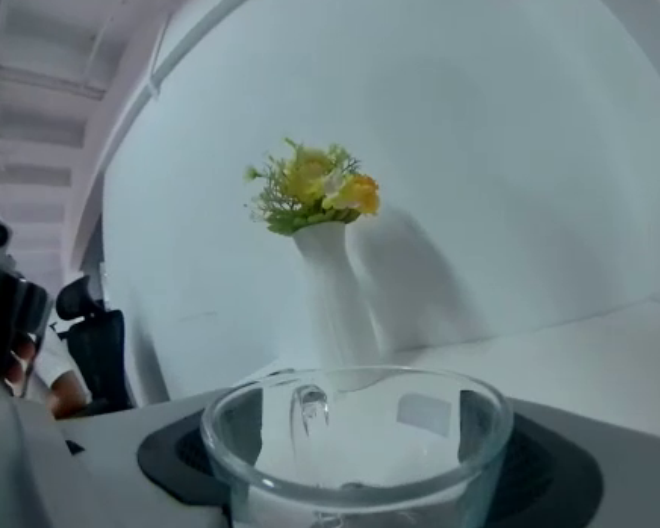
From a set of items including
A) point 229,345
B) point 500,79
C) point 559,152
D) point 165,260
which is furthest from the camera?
point 165,260

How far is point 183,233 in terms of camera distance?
713 mm

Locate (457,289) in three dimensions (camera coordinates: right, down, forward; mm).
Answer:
(211, 42, 341)

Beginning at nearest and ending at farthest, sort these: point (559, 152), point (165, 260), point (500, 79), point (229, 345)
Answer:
point (559, 152), point (500, 79), point (229, 345), point (165, 260)

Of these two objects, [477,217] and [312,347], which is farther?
[312,347]

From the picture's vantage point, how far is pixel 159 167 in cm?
82.5

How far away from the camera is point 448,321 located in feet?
1.145

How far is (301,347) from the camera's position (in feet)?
1.625

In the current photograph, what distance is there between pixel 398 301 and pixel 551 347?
253 mm

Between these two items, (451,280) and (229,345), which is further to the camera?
(229,345)

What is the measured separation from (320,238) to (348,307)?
99mm

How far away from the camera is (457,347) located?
330mm

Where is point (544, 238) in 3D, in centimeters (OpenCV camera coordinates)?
(33.6, -4.5, 27.0)

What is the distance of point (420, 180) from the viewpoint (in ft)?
1.201

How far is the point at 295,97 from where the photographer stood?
0.487 m

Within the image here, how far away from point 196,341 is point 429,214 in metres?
0.793

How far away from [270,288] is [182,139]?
2.258ft

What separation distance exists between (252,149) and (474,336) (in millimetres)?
651

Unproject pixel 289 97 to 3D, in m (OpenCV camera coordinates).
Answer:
(-0.107, -0.405, 0.496)

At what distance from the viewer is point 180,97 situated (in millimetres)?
771

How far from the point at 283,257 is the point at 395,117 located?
36.8 cm

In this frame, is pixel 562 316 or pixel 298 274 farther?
pixel 298 274

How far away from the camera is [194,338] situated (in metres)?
0.713
